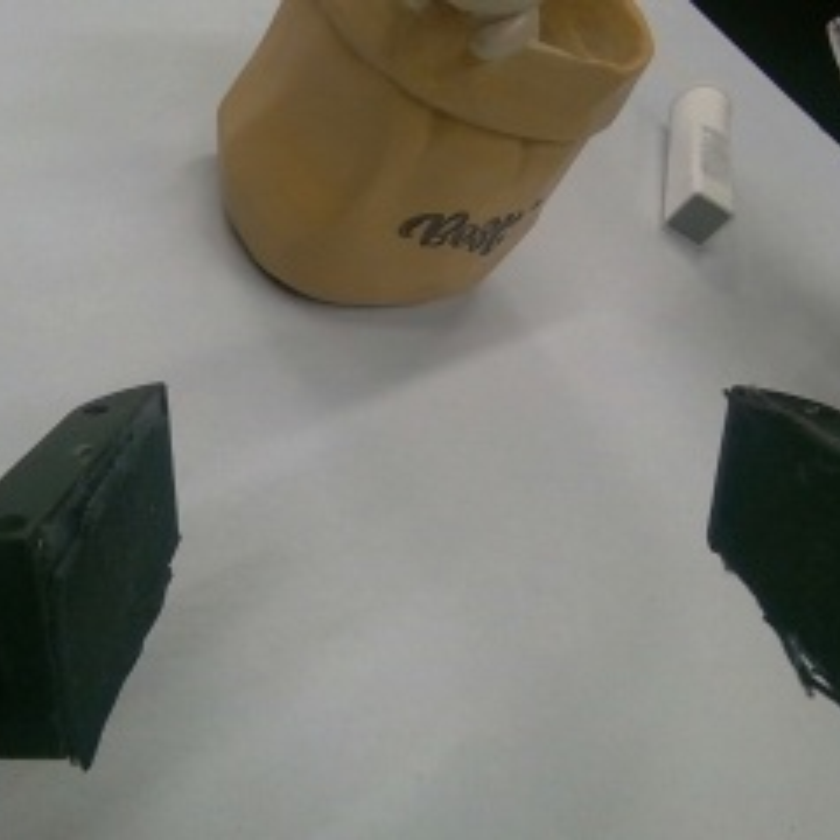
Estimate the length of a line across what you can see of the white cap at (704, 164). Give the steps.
True size ≈ 2.4 cm
Endpoints: (666, 164), (729, 164)
Apparent size = 729 - 666 = 63 px
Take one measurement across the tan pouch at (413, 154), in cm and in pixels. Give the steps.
True size ≈ 8.3 cm
Endpoints: (218, 154), (575, 154)
Apparent size = 575 - 218 = 357 px
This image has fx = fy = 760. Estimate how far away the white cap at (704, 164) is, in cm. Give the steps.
Distance from the camera = focal length * true size / apparent size = 760 * 2.4 / 63 = 29.0 cm
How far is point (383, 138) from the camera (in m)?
0.154
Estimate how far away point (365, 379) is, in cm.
18.6
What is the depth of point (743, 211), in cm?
33.8
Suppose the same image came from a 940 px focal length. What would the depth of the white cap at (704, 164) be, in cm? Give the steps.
Distance from the camera = focal length * true size / apparent size = 940 * 2.4 / 63 = 35.8 cm
